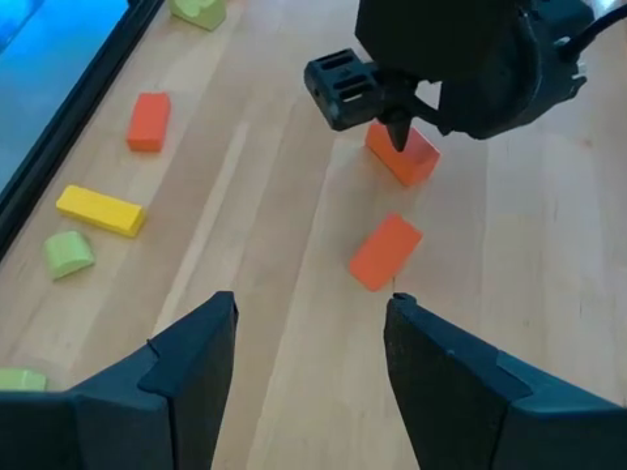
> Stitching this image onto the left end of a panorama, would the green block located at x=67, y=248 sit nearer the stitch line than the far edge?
No
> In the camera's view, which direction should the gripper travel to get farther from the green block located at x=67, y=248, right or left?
Right
